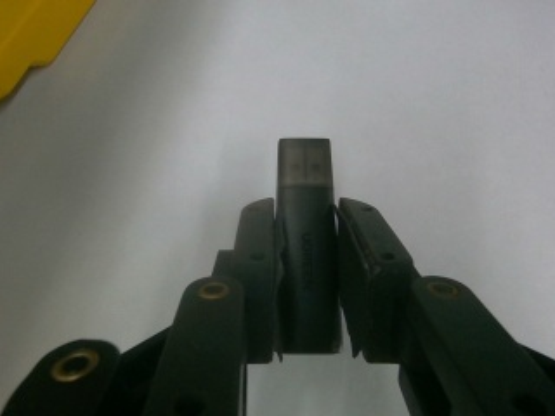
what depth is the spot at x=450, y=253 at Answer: About 14.9 centimetres
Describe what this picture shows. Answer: A dark robotic gripper has its two jaws on either side of a small dark stick, which looks like a USB drive, over a plain pale surface, with part of a yellow object in the top left corner.
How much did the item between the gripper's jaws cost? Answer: Can't tell from the photo
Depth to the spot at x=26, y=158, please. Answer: About 15.0 centimetres
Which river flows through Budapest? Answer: The Danube flows through Budapest.
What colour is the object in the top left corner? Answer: Yellow
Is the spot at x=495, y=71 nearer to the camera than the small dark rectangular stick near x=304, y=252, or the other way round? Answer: The small dark rectangular stick near x=304, y=252
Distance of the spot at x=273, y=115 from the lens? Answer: About 16.7 centimetres
